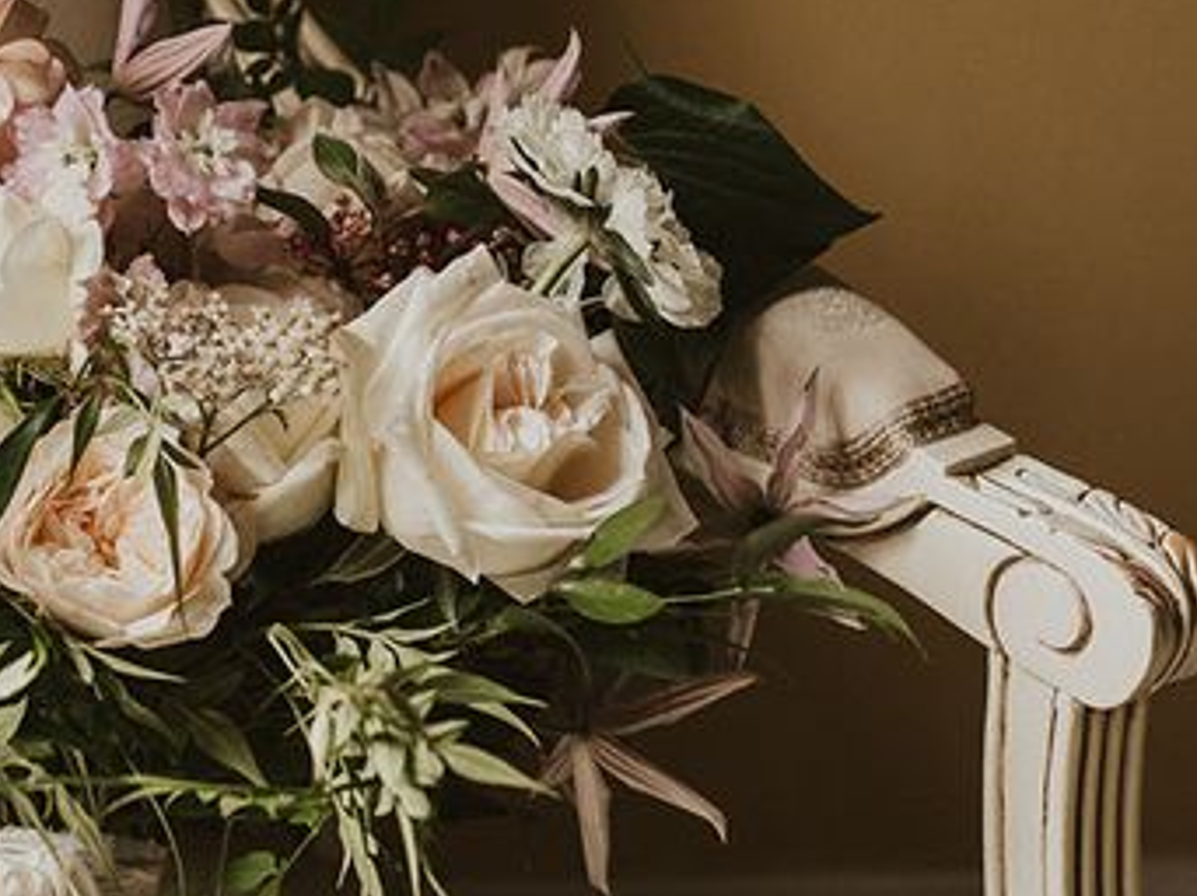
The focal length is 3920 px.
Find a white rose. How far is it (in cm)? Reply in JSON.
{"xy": [491, 428], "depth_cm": 88.4}
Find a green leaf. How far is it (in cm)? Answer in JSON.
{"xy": [733, 183], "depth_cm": 101.7}
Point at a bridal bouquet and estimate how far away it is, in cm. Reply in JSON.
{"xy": [99, 453], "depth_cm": 87.9}
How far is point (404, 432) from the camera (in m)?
0.88
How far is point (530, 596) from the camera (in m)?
0.90
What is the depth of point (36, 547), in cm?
86.9
